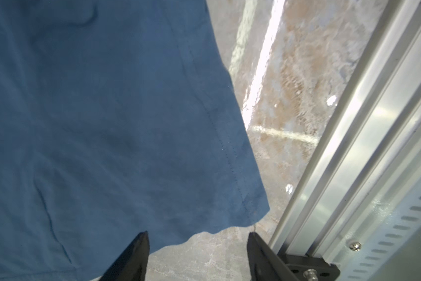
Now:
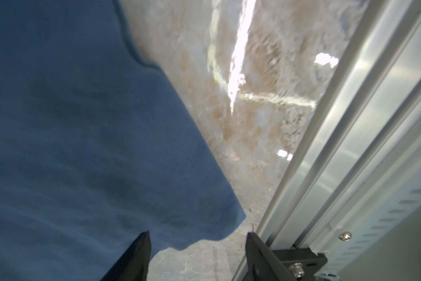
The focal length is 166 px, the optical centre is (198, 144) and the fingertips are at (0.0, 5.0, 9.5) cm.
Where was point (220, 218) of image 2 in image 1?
[250, 206]
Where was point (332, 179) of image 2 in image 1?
[341, 186]
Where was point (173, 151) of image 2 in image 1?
[226, 144]
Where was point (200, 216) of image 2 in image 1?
[234, 202]
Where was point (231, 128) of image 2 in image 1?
[267, 133]
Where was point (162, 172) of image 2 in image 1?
[215, 160]
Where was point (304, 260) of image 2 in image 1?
[318, 267]
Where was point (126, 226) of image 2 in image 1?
[178, 202]
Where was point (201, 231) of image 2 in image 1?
[233, 217]
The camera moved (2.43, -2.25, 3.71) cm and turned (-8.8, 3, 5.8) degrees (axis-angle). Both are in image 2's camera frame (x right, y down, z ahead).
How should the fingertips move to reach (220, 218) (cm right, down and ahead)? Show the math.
In image 1: (250, 206)
Lens distortion: small
Without the rotation = (250, 206) rotated by (8.8, -3, -5.8) degrees = (243, 173)
Shift in y = 173 - 218 = -45 px
Pixels from centre = 173 - 144 = 29 px
Depth = (focal length · move down - pixels from centre · move ahead) / shift = (166 · (-2.25) - 29 · 3.71) / (-45) = (-373.5 - 107.59) / (-45) = -481.09 / (-45) = 10.7 cm
Right of the camera ≈ 1.4 cm
Down from the camera ≈ 4.5 cm
Offset = (right, down, depth) - fingertips = (1.4, 4.5, 10.7) - (0.0, 5.0, 9.5) = (1.4, -0.5, 1.2) cm
Is that point where the fingertips would close? maybe
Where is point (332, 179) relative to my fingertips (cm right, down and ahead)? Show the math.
In image 1: (341, 186)
Lens distortion: small
Without the rotation = (341, 186) rotated by (8.8, -3, -5.8) degrees = (326, 145)
Shift in y = 145 - 179 = -34 px
Pixels from centre = 145 - 144 = 1 px
Depth = (focal length · move down - pixels from centre · move ahead) / shift = (166 · (-2.25) - 1 · 3.71) / (-34) = (-373.5 - 3.71) / (-34) = -377.21 / (-34) = 11.1 cm
Right of the camera ≈ 8.9 cm
Down from the camera ≈ 2.2 cm
Offset = (right, down, depth) - fingertips = (8.9, 2.2, 11.1) - (0.0, 5.0, 9.5) = (8.9, -2.8, 1.6) cm
Is that point where the fingertips would close? no
